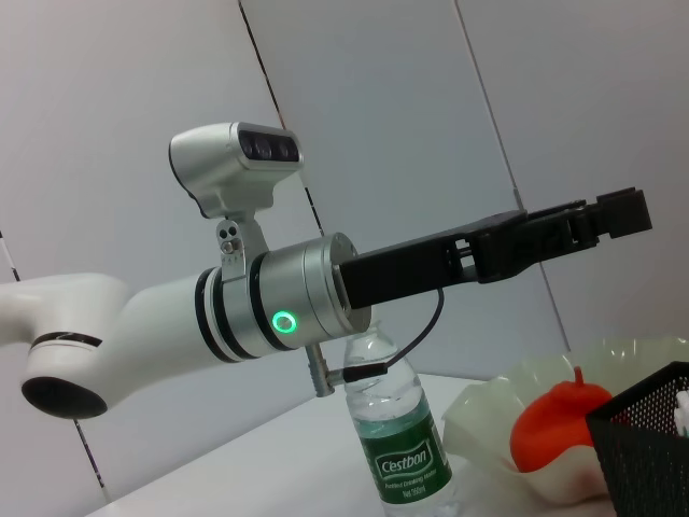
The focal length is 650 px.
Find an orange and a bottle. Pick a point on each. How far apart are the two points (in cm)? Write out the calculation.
Orange: pixel (559, 419), depth ≈ 47.5 cm
Bottle: pixel (401, 441), depth ≈ 48.2 cm
Difference in the image plane ≈ 11.5 cm
Depth difference = 48.2 − 47.5 = 0.7 cm
Distance = √(difference in the image plane² + depth difference²) = √(11.5² + 0.7²) = 11.5 cm
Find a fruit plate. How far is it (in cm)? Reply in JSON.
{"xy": [506, 404], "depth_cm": 58.7}
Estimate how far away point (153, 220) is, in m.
0.88
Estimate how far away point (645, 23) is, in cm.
47.7
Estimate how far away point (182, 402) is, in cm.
87.9
